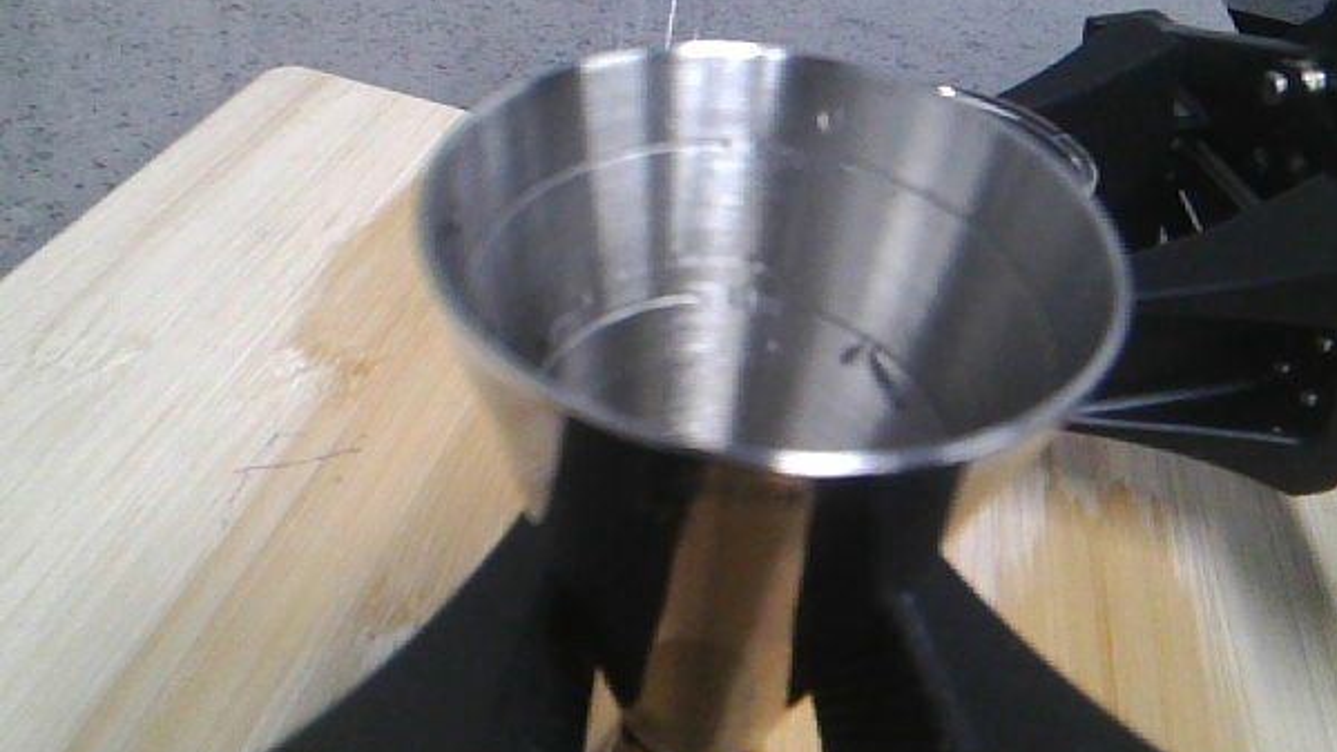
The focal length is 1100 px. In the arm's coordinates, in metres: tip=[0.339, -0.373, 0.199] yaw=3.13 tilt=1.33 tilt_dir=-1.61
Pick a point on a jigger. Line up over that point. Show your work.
Jigger: pixel (762, 286)
Where the gripper would land: (711, 544)
Gap right in the image ~ -0.001 m
Gap up in the image ~ 0.001 m
Image right, in the arm's axes = (cos(yaw), sin(yaw)) = (cos(3.13), sin(3.13)) = (-1.000, 0.012)
Image up, in the arm's axes = (-sin(yaw), cos(yaw)) = (-0.012, -1.000)
Move = gap right * image right + gap up * image up = -0.001 * (-1.000, 0.012) + 0.001 * (-0.012, -1.000) = (0.001, -0.001) m
Goal = tip + move = (0.339, -0.373) + (0.001, -0.001) = (0.340, -0.374) m
Length of the move = sqrt(0.001**2 + (-0.001)**2) = 0.001 m
Lined up already (within 0.02 m)? 0.001 < 0.02, so yes
